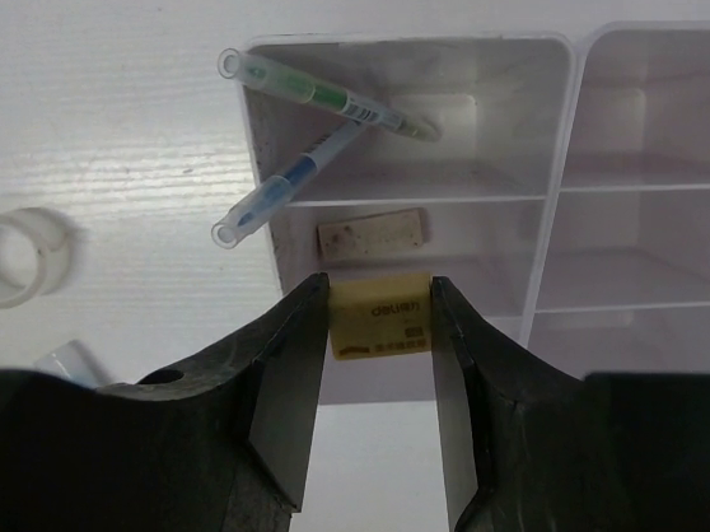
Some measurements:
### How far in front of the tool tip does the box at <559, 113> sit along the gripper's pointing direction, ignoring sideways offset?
Approx. 0.039 m.

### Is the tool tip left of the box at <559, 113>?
Yes.

